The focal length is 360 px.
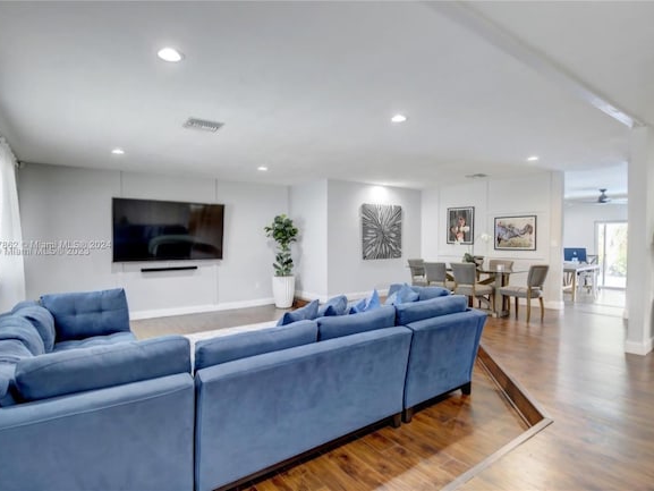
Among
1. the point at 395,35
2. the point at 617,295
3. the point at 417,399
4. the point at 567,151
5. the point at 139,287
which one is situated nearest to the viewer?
the point at 395,35

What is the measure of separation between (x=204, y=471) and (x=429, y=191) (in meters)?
7.89

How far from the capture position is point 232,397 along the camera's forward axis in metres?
1.83

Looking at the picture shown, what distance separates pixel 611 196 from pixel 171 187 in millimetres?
10983

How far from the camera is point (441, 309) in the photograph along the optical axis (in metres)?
2.94

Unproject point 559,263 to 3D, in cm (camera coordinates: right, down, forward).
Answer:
(421, 33, 655)

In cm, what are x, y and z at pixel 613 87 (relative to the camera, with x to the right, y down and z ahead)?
(233, -128, 293)

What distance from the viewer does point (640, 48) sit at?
2.30 meters

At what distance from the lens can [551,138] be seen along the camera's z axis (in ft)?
14.1

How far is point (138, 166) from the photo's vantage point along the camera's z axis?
5.67 meters

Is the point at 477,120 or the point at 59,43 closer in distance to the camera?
the point at 59,43

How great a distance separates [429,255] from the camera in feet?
28.3

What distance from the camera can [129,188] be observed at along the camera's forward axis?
6.13 meters

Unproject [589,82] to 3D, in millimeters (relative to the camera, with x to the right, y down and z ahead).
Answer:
(2038, -1263, 2803)

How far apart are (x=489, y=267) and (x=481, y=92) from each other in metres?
4.54

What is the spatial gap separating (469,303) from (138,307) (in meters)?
5.82

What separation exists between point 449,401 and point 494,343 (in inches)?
67.5

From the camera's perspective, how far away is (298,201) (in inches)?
305

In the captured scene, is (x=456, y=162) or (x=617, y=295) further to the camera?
(x=617, y=295)

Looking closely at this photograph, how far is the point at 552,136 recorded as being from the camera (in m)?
4.19

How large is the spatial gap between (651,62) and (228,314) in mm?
6265

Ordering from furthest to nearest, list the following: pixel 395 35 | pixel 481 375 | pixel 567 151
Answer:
pixel 567 151 → pixel 481 375 → pixel 395 35

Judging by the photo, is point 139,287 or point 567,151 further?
point 139,287
